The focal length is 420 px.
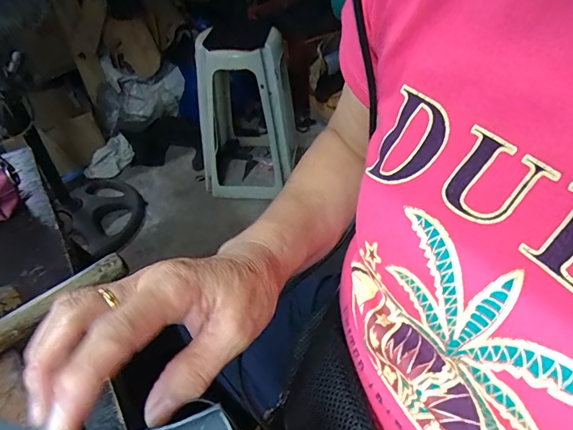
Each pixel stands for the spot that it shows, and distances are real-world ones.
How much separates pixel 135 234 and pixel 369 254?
4.522 ft

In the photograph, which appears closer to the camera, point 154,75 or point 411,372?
point 411,372

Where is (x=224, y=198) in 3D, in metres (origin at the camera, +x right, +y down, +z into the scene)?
(-0.232, -0.063, 1.564)

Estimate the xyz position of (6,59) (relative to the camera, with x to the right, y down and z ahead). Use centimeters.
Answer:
(-76.4, -42.4, 113.9)

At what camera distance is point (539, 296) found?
0.535ft

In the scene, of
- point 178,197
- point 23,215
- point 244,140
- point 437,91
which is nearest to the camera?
point 437,91

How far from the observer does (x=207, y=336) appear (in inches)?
8.74

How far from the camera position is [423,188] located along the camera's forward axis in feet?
0.68

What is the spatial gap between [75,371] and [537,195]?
200mm

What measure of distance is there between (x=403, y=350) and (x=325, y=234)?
12.1cm

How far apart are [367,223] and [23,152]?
49.6 cm

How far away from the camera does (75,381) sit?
16.7cm

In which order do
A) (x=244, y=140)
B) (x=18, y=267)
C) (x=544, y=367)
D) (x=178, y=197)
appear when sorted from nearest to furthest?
(x=544, y=367)
(x=18, y=267)
(x=178, y=197)
(x=244, y=140)

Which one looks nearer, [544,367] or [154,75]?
[544,367]

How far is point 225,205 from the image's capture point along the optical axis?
1554 millimetres

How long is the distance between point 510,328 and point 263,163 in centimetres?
156.9

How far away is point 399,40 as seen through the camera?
22.0cm

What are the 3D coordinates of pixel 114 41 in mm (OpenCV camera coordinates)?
(-643, -647, 1560)

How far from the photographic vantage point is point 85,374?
0.17m

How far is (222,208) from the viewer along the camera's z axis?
1547 mm

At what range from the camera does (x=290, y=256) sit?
291 mm

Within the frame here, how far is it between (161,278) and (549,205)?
0.18 metres
